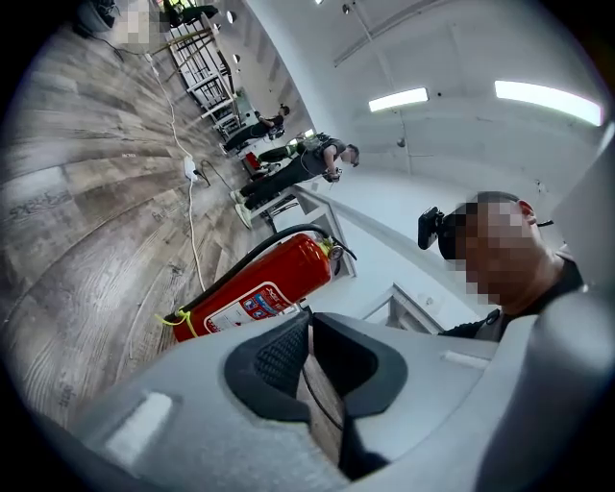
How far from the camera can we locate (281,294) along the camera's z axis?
0.260 m

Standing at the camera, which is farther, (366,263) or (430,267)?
(366,263)

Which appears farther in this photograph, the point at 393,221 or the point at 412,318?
the point at 393,221

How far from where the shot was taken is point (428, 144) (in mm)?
1808

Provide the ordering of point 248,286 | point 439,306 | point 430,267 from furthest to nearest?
point 430,267, point 439,306, point 248,286

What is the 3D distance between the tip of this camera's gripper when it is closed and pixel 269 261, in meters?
0.186

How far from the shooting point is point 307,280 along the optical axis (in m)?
0.271

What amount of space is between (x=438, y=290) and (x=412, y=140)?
2611 millimetres

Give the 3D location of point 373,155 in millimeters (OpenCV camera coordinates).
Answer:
(1572, -2176, 3151)

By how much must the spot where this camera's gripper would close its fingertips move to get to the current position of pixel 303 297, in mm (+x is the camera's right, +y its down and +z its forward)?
(-22, 60, 179)

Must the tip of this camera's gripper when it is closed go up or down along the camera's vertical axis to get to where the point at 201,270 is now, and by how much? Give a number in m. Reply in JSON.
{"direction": "down", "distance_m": 0.056}

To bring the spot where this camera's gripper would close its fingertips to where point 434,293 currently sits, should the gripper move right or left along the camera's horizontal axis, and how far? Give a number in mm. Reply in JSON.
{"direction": "right", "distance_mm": 1163}

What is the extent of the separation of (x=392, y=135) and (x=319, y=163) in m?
2.204

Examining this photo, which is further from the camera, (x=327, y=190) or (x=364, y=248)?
(x=327, y=190)

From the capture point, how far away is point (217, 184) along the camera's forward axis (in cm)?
125.1

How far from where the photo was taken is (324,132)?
10.273 feet

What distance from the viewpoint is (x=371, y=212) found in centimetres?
214.9

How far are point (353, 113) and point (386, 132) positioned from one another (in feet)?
3.750

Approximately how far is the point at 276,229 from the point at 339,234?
7.817 ft

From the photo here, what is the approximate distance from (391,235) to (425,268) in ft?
2.020

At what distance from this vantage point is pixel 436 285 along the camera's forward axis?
1.118m

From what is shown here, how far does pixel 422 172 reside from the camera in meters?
2.232

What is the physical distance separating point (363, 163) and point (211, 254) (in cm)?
426.8

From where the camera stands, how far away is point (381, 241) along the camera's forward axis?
183.0 centimetres

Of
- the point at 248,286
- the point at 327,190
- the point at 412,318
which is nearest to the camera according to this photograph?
the point at 248,286

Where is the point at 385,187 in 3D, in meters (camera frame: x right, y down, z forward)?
(1.442, -1.042, 2.506)

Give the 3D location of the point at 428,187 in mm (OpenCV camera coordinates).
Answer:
(2005, -929, 1996)
